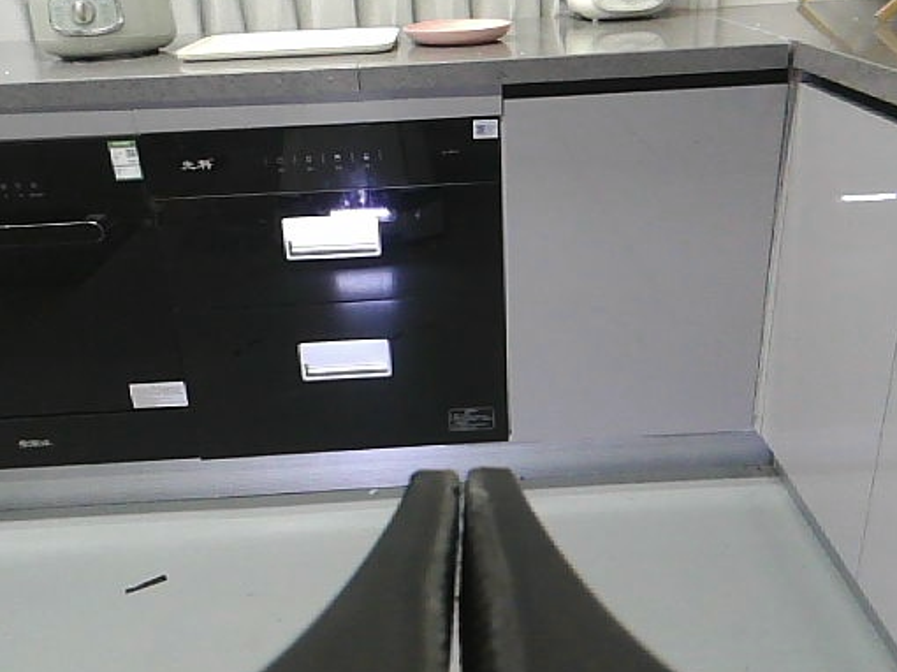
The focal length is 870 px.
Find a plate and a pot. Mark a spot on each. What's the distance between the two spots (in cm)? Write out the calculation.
Plate: pixel (470, 30), depth ≈ 150.6 cm
Pot: pixel (90, 16), depth ≈ 151.0 cm
Gap across the image ≈ 65.2 cm
Depth gap = 151.0 − 150.6 = 0.4 cm
Straight-line distance = √(gap across the image² + depth gap²) = √(65.2² + 0.4²) = 65.2 cm
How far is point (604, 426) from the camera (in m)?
1.68
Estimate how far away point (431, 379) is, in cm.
162.5
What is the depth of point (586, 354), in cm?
160.6
